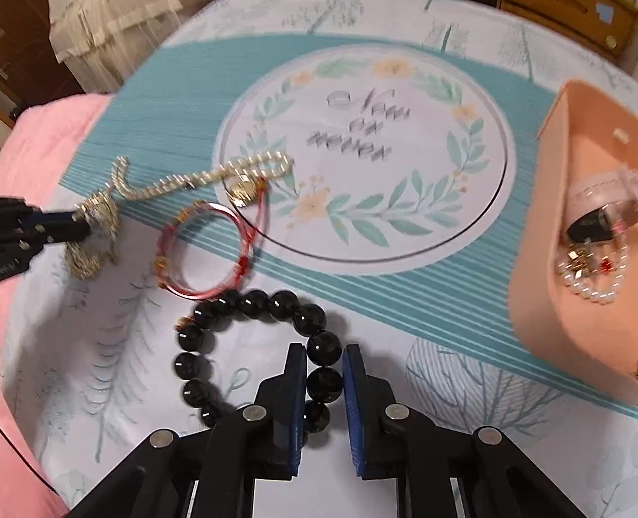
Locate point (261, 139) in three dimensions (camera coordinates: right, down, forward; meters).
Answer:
(-0.040, -0.084, 0.197)

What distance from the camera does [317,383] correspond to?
119 millimetres

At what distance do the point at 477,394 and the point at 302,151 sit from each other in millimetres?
172

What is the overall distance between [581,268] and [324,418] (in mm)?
160

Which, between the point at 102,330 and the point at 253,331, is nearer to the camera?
the point at 253,331

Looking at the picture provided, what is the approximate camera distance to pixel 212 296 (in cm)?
16.0

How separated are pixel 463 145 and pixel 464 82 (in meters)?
0.072

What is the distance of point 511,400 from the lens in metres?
0.116

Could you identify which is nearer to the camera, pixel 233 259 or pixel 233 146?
pixel 233 259

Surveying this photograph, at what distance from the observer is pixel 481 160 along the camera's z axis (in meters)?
0.162

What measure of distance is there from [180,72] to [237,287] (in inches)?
10.53

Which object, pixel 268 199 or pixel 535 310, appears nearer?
pixel 535 310

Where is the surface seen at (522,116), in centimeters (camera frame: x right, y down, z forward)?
(14.8, -10.9, 16.8)

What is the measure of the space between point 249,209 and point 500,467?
0.173 meters

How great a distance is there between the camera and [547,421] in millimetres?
107

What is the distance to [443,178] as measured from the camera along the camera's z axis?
0.162 m

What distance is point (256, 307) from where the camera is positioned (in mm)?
148

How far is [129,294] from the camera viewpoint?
177mm

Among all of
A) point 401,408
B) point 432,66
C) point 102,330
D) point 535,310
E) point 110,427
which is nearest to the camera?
point 401,408

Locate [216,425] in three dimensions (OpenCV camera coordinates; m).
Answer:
(-0.028, 0.044, 0.069)

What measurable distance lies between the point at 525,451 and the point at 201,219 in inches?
9.17

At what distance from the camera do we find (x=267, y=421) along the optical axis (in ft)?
0.238

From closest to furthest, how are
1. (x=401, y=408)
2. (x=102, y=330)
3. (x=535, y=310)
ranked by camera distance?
1. (x=401, y=408)
2. (x=535, y=310)
3. (x=102, y=330)
